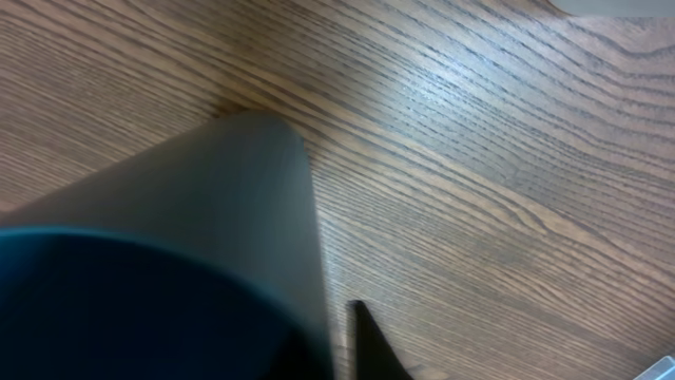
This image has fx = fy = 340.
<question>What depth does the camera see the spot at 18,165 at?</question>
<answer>22.9 cm.</answer>
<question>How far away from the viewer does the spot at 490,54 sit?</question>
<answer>19.2 cm.</answer>
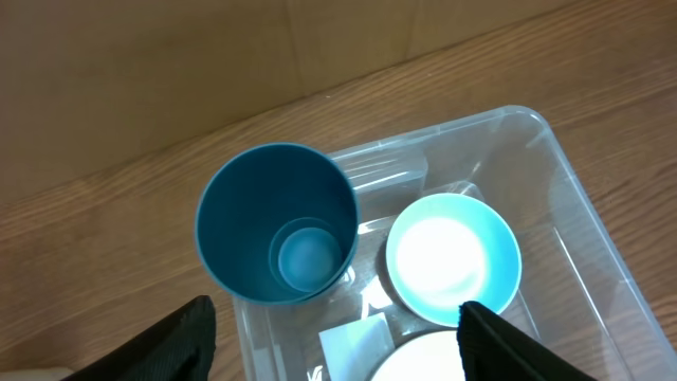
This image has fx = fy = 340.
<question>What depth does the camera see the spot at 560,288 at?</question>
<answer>30.7 cm.</answer>
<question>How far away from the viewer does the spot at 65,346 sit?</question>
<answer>36.9 cm.</answer>
